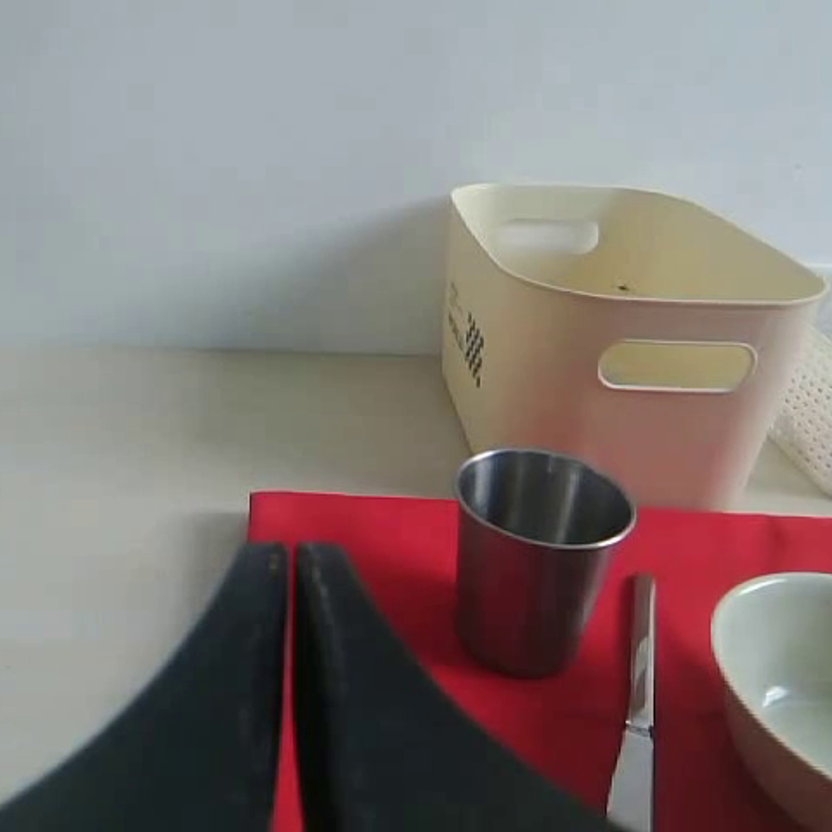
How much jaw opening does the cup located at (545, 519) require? That'd be about 63 mm.
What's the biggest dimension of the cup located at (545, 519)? That's around 104 mm.
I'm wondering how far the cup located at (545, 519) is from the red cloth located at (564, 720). That's roughly 95 mm.
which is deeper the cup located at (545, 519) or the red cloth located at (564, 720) The more distant is the cup.
